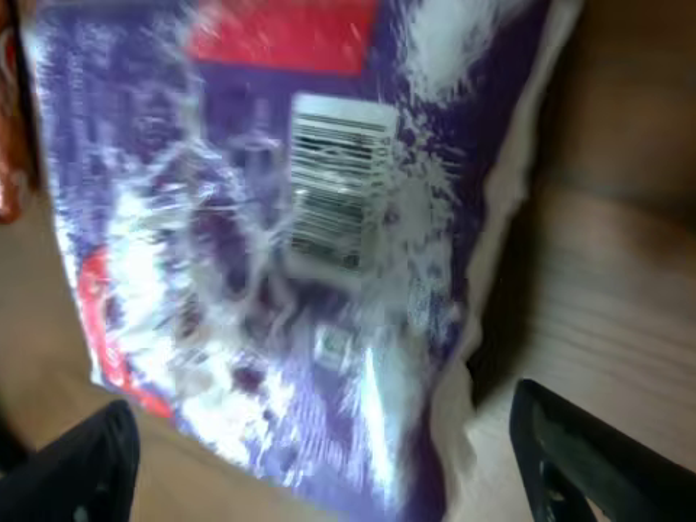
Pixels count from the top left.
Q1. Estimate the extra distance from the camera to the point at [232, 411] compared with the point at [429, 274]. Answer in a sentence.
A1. I'd say 32 mm.

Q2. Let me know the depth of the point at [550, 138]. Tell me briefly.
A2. Looks like 111 mm.

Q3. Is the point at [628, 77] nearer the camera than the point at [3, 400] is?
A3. yes

